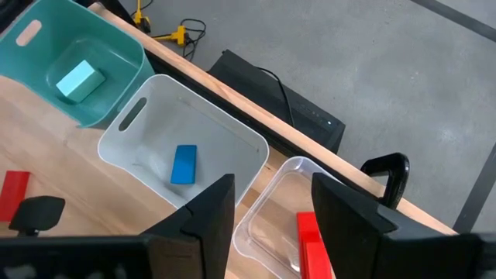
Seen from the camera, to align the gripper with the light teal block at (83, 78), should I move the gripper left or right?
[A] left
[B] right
A

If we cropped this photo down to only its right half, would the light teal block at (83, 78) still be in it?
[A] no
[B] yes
A

